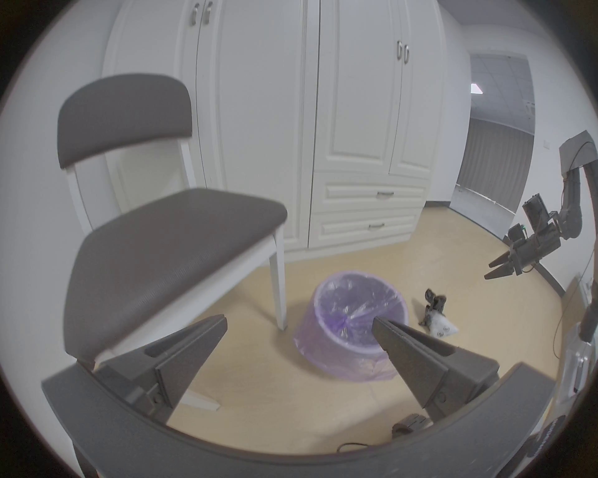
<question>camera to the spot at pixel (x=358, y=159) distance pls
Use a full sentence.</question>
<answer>From where the picture was taken, the spot at pixel (x=358, y=159) is about 24.2in away.</answer>
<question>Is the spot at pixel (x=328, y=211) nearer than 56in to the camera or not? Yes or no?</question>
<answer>Yes.</answer>
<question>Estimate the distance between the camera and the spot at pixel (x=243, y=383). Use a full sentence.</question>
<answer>The spot at pixel (x=243, y=383) has a depth from the camera of 14.0in.</answer>
